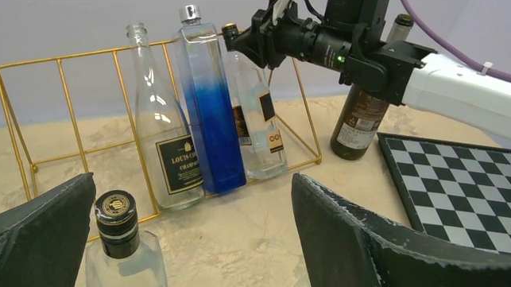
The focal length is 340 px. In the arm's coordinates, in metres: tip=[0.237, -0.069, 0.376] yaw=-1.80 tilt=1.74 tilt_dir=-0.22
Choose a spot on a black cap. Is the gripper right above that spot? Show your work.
Black cap: pixel (119, 249)
Where the gripper would land: below the image
Offset right in the image ~ -0.049 m
Offset up in the image ~ 0.040 m
Image right, in the arm's axes = (cos(yaw), sin(yaw)) = (cos(-1.80), sin(-1.80)) = (-0.227, -0.974)
Image up, in the arm's axes = (-sin(yaw), cos(yaw)) = (0.974, -0.227)
Move = offset right * image right + offset up * image up = -0.049 * (-0.227, -0.974) + 0.040 * (0.974, -0.227) = (0.050, 0.039) m
New position = tip + move = (0.237, -0.069) + (0.050, 0.039) = (0.287, -0.030) m
Length of the move = sqrt(0.050**2 + 0.039**2) = 0.063 m
Lined up (within 0.02 m)? 0.063 >= 0.02, so no
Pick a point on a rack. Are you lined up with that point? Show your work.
Rack: pixel (60, 59)
Where the gripper would land: below the image
Offset right in the image ~ -0.205 m
Offset up in the image ~ 0.365 m
Image right, in the arm's axes = (cos(yaw), sin(yaw)) = (cos(-1.80), sin(-1.80)) = (-0.227, -0.974)
Image up, in the arm's axes = (-sin(yaw), cos(yaw)) = (0.974, -0.227)
Move = offset right * image right + offset up * image up = -0.205 * (-0.227, -0.974) + 0.365 * (0.974, -0.227) = (0.402, 0.117) m
New position = tip + move = (0.237, -0.069) + (0.402, 0.117) = (0.639, 0.048) m
Length of the move = sqrt(0.402**2 + 0.117**2) = 0.419 m
Lined up (within 0.02 m)? 0.419 >= 0.02, so no
